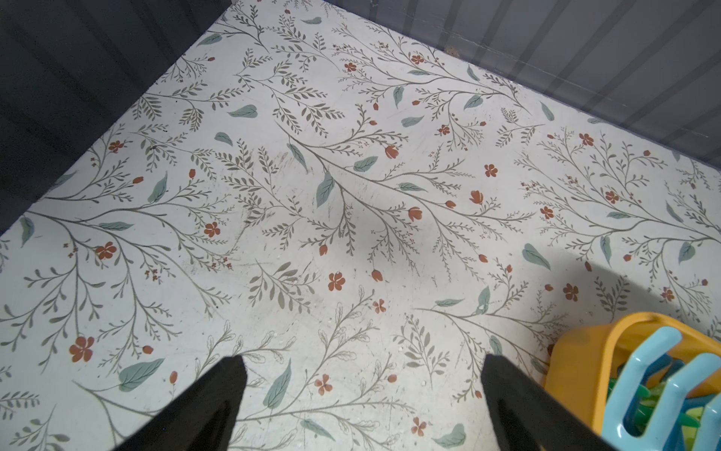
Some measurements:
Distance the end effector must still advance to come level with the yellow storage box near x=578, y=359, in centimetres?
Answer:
6.5 cm
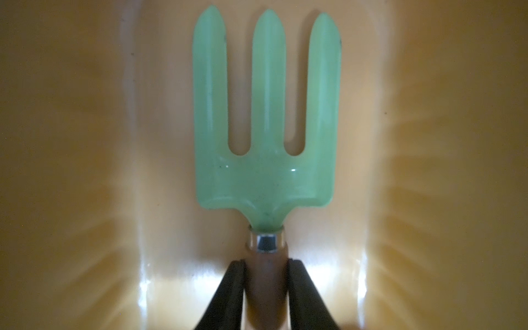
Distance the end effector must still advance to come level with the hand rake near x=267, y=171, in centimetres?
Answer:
1.4 cm
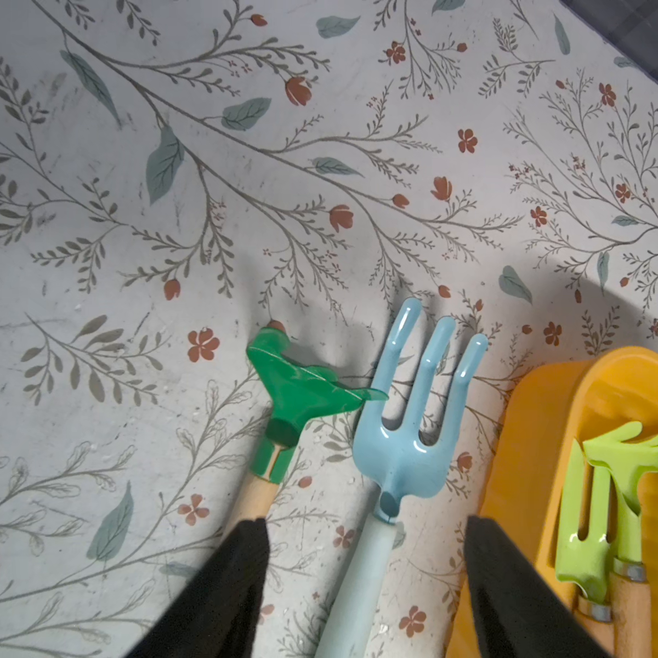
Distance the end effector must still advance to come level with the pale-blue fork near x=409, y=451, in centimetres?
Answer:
10.4 cm
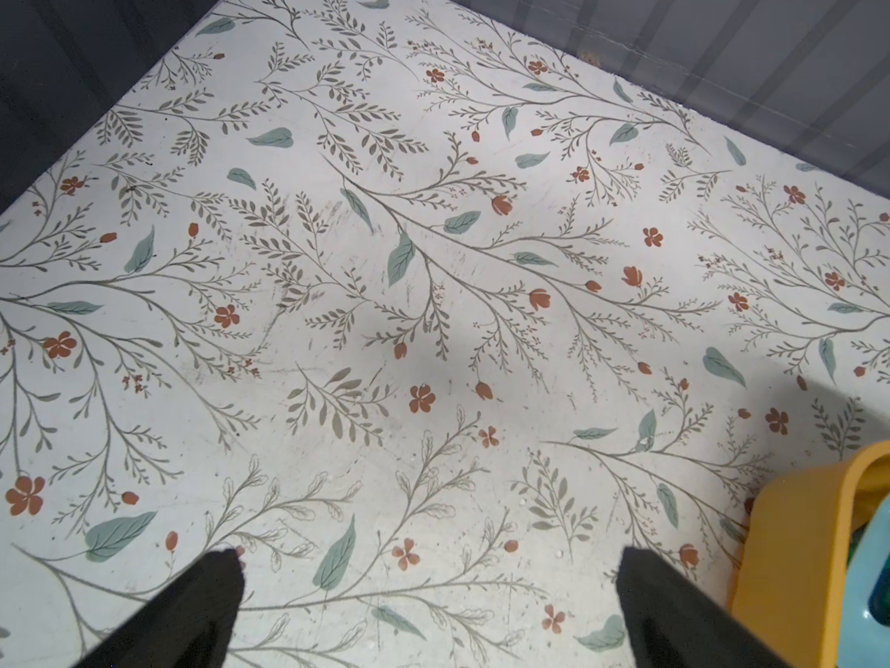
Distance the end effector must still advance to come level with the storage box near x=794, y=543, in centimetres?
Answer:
6.9 cm
